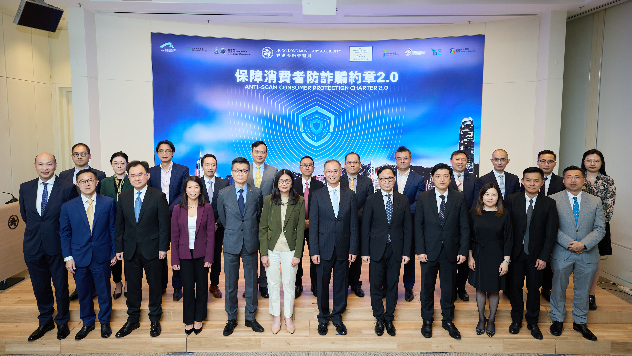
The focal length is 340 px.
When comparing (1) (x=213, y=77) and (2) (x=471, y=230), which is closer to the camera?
(2) (x=471, y=230)

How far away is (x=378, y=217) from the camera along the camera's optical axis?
3.45 meters

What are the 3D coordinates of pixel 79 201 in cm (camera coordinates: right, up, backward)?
(-230, -23, -336)

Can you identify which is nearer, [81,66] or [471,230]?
[471,230]

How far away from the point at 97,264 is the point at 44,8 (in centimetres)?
406

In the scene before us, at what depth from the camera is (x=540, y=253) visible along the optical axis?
3.49 meters

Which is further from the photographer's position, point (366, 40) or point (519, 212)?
point (366, 40)

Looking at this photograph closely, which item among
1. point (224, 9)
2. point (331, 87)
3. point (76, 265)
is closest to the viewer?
point (76, 265)

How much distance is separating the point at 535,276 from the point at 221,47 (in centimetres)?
581

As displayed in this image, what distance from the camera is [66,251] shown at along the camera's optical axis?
132 inches

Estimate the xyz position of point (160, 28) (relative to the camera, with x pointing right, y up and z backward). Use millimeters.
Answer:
(-2674, 2562, -5926)

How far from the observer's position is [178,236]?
3344 mm

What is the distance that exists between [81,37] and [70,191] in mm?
3241

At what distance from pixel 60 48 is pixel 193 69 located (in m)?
3.05

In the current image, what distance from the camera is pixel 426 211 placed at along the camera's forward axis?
3439mm

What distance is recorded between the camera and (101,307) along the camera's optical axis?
3.52m

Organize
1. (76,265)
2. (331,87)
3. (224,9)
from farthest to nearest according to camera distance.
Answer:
(331,87)
(224,9)
(76,265)

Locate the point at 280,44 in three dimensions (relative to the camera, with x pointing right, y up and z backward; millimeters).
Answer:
(-637, 2422, -6266)

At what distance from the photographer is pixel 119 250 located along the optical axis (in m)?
3.41

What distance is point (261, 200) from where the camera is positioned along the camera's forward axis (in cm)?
366

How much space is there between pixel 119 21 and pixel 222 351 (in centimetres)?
543

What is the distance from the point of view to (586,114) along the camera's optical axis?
5.75 metres

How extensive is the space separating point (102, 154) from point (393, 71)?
527cm
